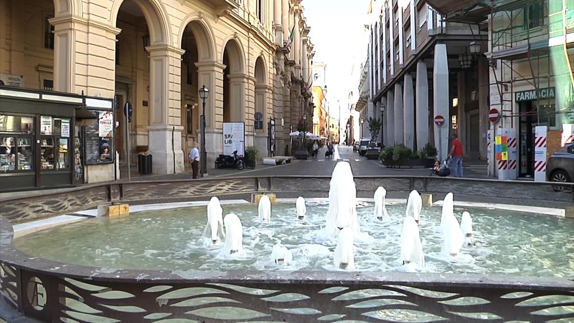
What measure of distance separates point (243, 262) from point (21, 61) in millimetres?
19267

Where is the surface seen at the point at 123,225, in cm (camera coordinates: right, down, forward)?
(-316, 124, 794)

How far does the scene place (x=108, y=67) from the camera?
1683 cm

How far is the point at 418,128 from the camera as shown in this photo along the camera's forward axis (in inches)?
1218

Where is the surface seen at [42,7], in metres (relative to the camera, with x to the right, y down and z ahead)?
(-11.99, -7.57, 20.19)

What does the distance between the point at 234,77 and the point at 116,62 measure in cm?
811

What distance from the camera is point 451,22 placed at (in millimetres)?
23766

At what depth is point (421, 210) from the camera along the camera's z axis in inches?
390

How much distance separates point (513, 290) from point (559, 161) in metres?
13.5

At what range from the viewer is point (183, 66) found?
3272 centimetres

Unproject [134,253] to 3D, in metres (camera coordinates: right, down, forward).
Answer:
(-2.17, 1.31, 5.88)

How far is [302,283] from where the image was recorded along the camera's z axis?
245 centimetres

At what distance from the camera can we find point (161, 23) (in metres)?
20.4

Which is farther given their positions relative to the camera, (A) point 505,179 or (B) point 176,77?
(B) point 176,77

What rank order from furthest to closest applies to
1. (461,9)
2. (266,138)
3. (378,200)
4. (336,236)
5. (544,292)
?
1. (266,138)
2. (461,9)
3. (378,200)
4. (336,236)
5. (544,292)

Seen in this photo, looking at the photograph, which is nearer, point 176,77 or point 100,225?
point 100,225

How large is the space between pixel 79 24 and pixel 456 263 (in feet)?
51.5

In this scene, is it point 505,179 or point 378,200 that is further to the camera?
point 505,179

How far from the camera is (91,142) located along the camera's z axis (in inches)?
619

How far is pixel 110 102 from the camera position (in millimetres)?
16531

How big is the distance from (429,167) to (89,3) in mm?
20681

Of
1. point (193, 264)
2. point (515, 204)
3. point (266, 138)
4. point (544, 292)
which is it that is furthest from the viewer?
point (266, 138)

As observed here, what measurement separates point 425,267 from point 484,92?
29.2 m
